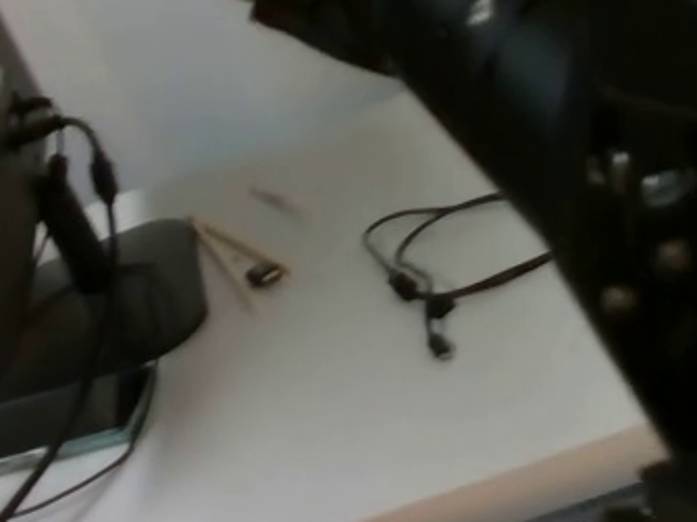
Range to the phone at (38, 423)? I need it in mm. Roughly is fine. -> 803 mm
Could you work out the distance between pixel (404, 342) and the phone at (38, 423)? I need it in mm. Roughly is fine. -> 238 mm
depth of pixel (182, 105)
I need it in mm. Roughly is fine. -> 1303 mm
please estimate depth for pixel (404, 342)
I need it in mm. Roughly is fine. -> 753 mm
